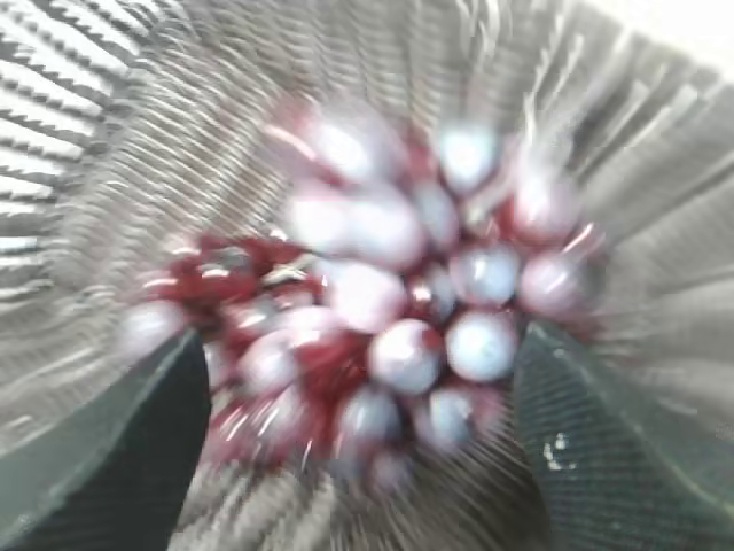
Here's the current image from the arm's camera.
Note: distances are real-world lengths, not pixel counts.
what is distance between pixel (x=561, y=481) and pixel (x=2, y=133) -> 10.9 inches
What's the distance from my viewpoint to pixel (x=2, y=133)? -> 10.3 inches
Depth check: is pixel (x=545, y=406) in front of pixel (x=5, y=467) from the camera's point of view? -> No
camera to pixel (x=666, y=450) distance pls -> 2.9 inches
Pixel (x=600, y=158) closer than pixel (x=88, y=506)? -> No
